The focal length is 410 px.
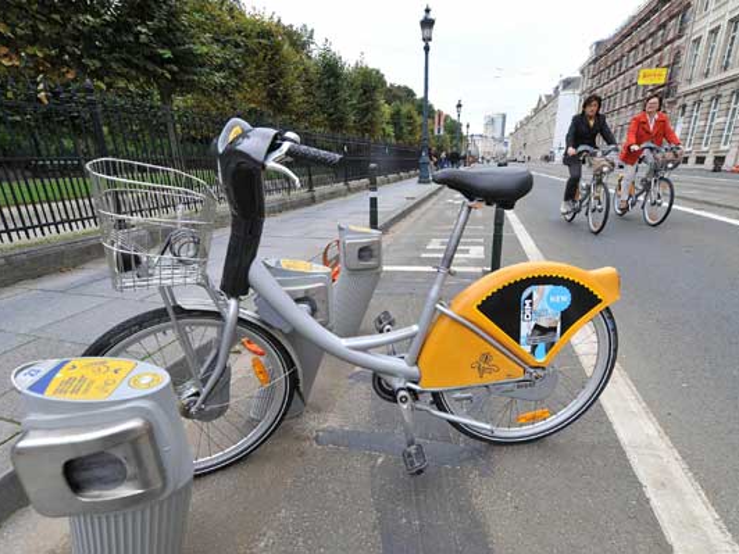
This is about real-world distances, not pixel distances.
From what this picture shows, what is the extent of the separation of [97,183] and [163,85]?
9117mm

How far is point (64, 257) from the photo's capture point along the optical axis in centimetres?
459

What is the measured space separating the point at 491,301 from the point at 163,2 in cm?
909

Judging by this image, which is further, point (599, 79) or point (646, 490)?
point (599, 79)

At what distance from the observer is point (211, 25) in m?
11.4

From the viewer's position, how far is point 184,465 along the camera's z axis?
117 cm

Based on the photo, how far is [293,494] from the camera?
6.11 feet

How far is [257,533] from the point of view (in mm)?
1675

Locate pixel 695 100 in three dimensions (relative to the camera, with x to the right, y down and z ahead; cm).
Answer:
(3033, -1642, 3850)

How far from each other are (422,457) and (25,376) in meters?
1.50

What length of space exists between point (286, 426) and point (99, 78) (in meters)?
8.45

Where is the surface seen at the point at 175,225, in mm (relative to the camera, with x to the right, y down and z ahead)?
(-738, -196, 1555)

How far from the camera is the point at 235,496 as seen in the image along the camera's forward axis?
186cm

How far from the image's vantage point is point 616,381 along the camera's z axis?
270 cm

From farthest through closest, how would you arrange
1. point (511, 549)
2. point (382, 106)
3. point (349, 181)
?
1. point (382, 106)
2. point (349, 181)
3. point (511, 549)

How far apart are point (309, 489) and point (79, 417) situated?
118cm

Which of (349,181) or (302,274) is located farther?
(349,181)

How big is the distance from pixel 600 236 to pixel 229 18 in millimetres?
14671

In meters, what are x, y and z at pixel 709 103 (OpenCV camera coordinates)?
(29.78, -15.22, 36.27)

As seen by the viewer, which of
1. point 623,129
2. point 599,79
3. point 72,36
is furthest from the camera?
point 599,79

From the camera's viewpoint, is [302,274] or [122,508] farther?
[302,274]

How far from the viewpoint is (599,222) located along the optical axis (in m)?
6.84

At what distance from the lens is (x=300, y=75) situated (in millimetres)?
20857
